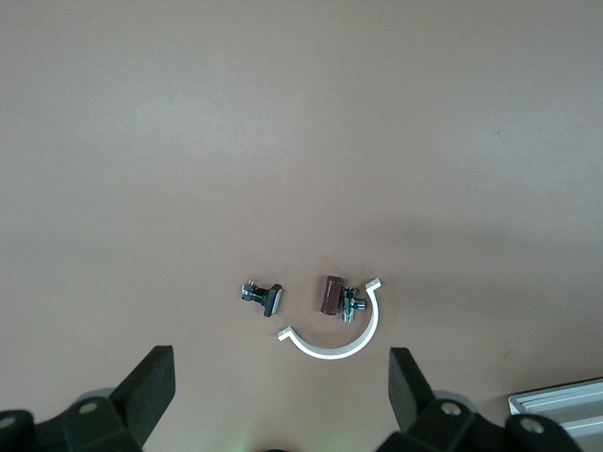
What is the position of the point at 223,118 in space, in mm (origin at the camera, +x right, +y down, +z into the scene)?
(-130, -180, 585)

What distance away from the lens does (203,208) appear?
611 mm

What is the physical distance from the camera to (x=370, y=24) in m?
0.555

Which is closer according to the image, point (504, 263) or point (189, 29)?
point (189, 29)

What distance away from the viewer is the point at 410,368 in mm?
129

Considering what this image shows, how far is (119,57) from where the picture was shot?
0.574 metres

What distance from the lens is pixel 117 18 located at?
564 millimetres

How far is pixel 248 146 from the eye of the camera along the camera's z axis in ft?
1.940

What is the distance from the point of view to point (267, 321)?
2.107 feet

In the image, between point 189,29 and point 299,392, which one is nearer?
point 189,29

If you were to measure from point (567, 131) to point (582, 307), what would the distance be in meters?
0.300

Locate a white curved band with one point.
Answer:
(338, 354)

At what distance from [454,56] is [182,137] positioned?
0.447 m

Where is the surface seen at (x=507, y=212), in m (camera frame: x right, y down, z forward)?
(0.334, -0.029, 0.598)

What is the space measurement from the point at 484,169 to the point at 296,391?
502 millimetres

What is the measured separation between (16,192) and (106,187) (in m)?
0.158

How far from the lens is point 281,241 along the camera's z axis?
61.7 cm

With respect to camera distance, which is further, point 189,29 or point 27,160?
point 27,160
